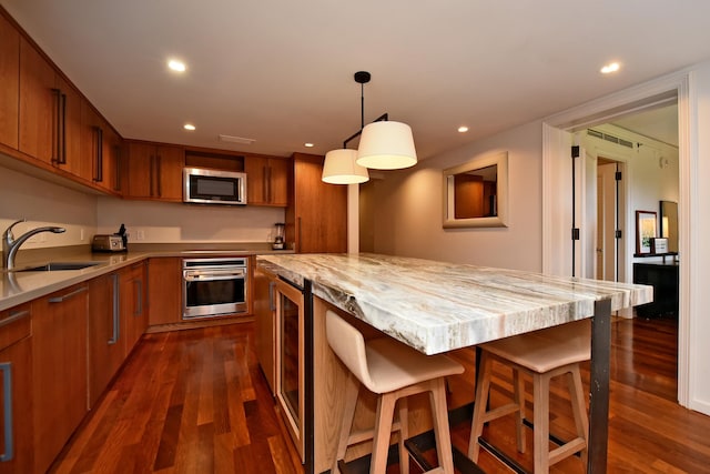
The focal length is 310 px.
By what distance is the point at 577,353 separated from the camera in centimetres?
118

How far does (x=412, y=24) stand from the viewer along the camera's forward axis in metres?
1.62

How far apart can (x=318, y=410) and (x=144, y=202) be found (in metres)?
3.81

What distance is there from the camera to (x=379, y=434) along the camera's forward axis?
100 cm

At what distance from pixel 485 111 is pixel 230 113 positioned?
231cm

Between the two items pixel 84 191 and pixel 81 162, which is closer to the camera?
pixel 81 162

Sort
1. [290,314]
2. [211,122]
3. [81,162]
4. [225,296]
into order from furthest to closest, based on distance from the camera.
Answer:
1. [225,296]
2. [211,122]
3. [81,162]
4. [290,314]

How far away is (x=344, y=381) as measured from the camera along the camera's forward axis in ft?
4.38

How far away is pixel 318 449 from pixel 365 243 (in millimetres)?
5297

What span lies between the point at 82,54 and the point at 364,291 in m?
2.31

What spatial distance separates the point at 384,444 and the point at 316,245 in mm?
3273

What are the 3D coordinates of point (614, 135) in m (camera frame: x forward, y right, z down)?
(3.79, 3.20, -1.25)

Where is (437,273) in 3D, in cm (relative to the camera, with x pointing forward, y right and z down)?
(150, 40, 18)

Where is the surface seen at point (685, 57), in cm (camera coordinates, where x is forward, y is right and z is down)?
(191, 206, -112)

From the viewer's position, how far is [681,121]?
2043 mm

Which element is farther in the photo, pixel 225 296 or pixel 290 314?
pixel 225 296

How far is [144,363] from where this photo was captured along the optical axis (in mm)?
2605

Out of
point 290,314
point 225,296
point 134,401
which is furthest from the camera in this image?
point 225,296

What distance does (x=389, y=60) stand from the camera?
1.94 meters

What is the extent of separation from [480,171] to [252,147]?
2807 millimetres

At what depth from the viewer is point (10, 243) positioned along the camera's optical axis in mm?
1799

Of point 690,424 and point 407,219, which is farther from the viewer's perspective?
point 407,219

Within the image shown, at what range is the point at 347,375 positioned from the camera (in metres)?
1.33
